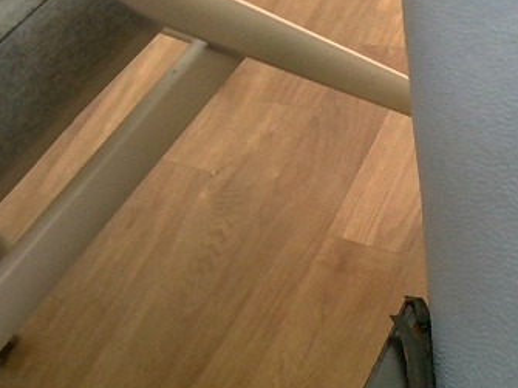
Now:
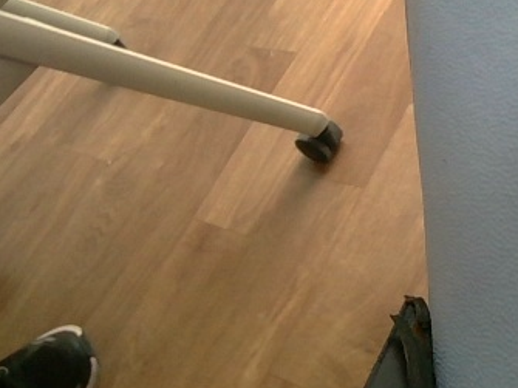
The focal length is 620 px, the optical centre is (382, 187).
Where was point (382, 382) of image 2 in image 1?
on the gripper
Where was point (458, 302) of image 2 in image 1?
on the gripper
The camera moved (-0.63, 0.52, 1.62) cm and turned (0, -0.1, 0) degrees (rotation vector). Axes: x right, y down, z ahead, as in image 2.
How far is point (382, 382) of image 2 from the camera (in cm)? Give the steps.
Match in image 1: it moves with the camera, so can't triangulate
Depth by eye ≈ 7.3 cm
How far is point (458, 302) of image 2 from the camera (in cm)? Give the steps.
Match in image 1: it moves with the camera, so can't triangulate
Depth by eye ≈ 7.6 cm
